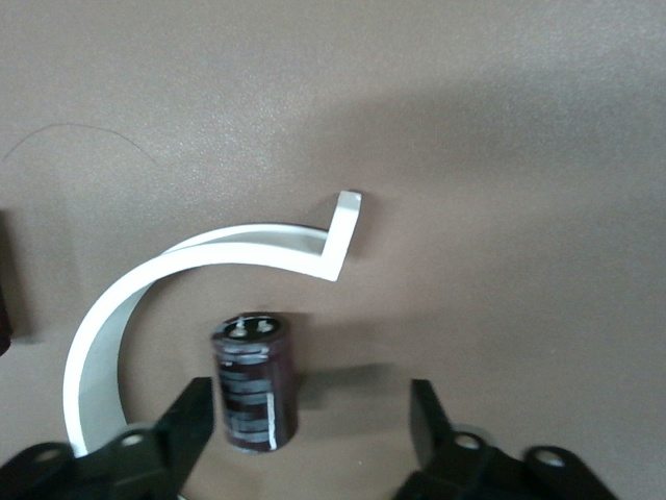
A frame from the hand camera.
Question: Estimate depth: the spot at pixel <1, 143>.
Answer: 15.8 cm

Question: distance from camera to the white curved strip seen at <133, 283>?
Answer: 14.1 cm

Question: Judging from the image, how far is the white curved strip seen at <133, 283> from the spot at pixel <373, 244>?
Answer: 8.8 cm

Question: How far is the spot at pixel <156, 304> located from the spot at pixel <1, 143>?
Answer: 8.7 cm

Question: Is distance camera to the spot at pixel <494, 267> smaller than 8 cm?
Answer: nope

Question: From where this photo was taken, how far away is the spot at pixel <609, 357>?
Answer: 15.9 cm

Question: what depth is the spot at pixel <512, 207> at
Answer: 14.7 cm

